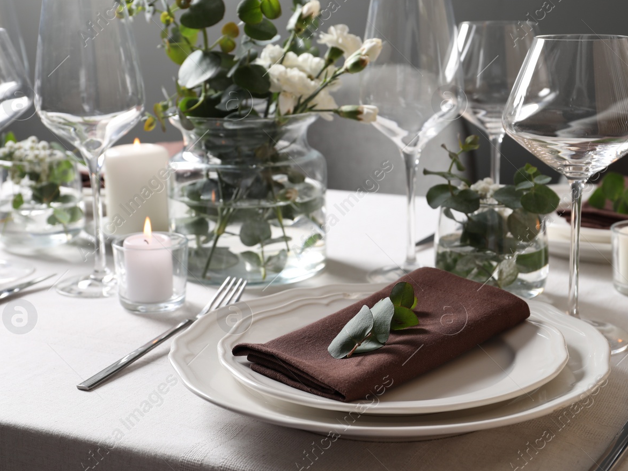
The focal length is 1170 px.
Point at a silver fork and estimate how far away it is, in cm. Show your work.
Location: (214, 303)
Opposite edges: (80, 389), (245, 281)
Apparent span = sqrt((245 - 80)**2 + (389 - 281)**2) = 197 px
True span ~ 14.9 cm
Depth = focal length * true span / apparent span = 1170 * 14.9 / 197 = 88.5 cm
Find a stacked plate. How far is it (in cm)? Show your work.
Location: (403, 408)
Opposite edges: (170, 360), (602, 380)
Apparent span = sqrt((602 - 170)**2 + (380 - 360)**2) = 432 px
True span ~ 26.2 cm
Depth = focal length * true span / apparent span = 1170 * 26.2 / 432 = 71.0 cm
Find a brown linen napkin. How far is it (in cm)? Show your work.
Location: (405, 350)
Opposite edges: (256, 371), (523, 301)
Apparent span = sqrt((523 - 256)**2 + (371 - 301)**2) = 276 px
True span ~ 17.1 cm
Depth = focal length * true span / apparent span = 1170 * 17.1 / 276 = 72.5 cm
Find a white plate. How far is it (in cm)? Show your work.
Location: (386, 428)
Opposite edges: (177, 370), (599, 384)
Apparent span = sqrt((599 - 177)**2 + (384 - 370)**2) = 422 px
True span ~ 25.0 cm
Depth = focal length * true span / apparent span = 1170 * 25.0 / 422 = 69.3 cm
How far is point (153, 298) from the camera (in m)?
0.893
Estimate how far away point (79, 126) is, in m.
0.917
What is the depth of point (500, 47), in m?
1.072
